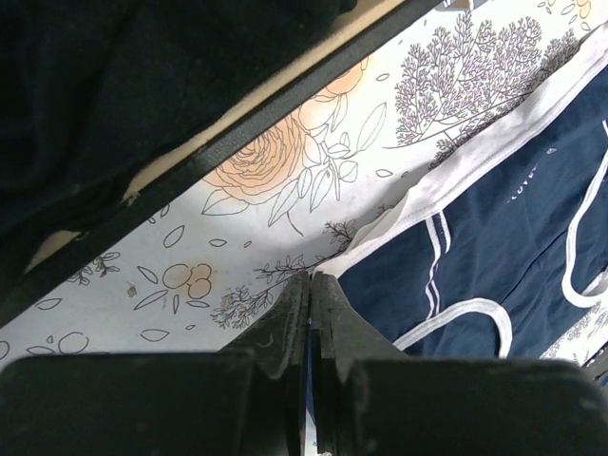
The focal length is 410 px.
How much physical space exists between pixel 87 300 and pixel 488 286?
0.20m

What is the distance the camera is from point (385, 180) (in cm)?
16.8

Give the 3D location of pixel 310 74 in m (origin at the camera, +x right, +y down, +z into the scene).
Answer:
(0.001, -0.031, 0.084)

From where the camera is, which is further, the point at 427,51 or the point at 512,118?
the point at 512,118

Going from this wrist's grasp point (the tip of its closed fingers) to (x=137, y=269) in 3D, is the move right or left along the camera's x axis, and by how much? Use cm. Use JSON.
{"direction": "left", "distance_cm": 5.7}

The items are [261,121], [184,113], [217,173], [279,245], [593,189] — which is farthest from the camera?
[593,189]

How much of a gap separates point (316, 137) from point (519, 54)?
0.11 m

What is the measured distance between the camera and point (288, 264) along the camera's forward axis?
0.16 meters

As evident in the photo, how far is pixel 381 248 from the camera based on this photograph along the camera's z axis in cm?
17.6

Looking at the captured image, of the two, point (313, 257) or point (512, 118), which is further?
point (512, 118)

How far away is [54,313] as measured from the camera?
123 mm

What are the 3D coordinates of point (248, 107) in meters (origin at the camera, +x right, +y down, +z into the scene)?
(-0.011, -0.023, 0.080)

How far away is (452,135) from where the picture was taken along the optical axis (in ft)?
0.58

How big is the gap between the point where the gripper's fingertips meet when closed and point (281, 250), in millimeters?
19

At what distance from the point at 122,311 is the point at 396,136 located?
0.389ft

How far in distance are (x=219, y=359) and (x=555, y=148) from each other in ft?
0.78

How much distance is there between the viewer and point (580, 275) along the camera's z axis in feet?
0.95

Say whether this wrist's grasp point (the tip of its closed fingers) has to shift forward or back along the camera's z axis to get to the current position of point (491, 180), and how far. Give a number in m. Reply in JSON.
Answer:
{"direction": "forward", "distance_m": 0.049}

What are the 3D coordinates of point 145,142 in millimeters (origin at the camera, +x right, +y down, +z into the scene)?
(-22, -12, 58)

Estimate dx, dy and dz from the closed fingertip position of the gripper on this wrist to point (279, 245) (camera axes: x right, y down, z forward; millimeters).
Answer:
(-13, -14, 5)

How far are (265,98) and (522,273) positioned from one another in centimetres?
22.1

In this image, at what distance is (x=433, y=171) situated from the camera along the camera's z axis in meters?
0.18

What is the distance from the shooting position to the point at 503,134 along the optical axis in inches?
7.51

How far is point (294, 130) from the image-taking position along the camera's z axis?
5.52 inches

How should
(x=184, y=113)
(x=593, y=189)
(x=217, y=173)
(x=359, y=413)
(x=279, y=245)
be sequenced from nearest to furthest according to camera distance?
1. (x=359, y=413)
2. (x=184, y=113)
3. (x=217, y=173)
4. (x=279, y=245)
5. (x=593, y=189)

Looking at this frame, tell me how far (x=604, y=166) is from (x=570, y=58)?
0.09 meters

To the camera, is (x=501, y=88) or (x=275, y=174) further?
(x=501, y=88)
